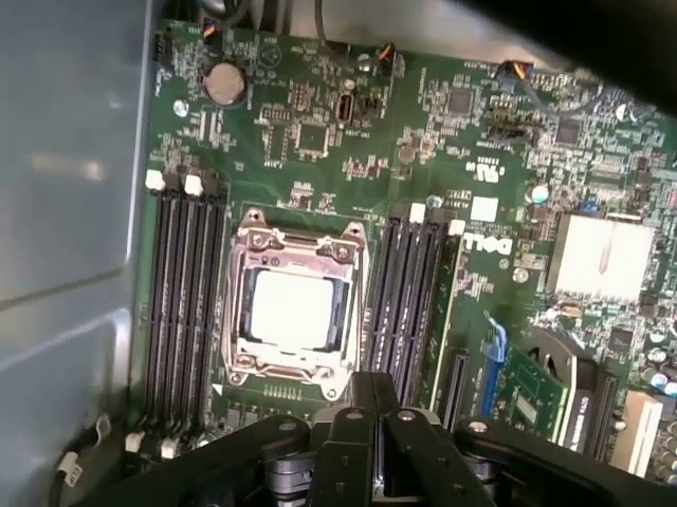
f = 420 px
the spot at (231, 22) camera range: 19 cm
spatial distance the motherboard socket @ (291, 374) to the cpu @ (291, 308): 4 cm
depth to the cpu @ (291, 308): 23 cm
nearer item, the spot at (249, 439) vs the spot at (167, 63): the spot at (249, 439)
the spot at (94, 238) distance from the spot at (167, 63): 10 cm
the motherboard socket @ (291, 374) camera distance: 23 cm
